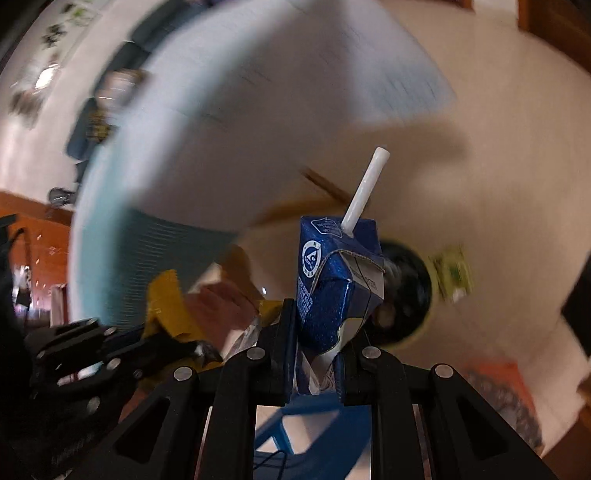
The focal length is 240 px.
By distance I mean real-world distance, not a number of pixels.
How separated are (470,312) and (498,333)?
11.4cm

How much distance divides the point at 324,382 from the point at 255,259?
0.842 meters

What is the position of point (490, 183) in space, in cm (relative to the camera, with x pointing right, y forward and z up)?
(56.5, 51.5, 17.6)

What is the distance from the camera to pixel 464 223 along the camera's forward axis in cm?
54.4

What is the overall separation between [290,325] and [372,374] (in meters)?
0.041

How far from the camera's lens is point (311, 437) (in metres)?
0.650

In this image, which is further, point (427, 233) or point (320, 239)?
point (427, 233)

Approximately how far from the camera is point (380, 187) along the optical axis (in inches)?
27.55

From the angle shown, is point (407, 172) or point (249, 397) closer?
point (249, 397)

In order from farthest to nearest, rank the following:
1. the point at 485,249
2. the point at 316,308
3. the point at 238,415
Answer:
the point at 485,249 > the point at 316,308 > the point at 238,415

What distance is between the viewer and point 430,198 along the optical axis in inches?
24.05

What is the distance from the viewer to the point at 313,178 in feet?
2.081

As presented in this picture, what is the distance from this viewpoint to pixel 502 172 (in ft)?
1.625

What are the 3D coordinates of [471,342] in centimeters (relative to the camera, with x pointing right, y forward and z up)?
(47.2, 47.1, -27.3)

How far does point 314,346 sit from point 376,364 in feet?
0.096

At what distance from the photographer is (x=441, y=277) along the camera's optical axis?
1.779 ft

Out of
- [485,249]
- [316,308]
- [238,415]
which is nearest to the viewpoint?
[238,415]

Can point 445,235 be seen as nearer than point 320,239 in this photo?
No

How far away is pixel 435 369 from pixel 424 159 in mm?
738

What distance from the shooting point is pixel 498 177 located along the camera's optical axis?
1.643 feet

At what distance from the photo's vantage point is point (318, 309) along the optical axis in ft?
0.295

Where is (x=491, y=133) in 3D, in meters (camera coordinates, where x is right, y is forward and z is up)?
(0.627, 0.523, 0.360)

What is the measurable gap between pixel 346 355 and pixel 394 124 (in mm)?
836
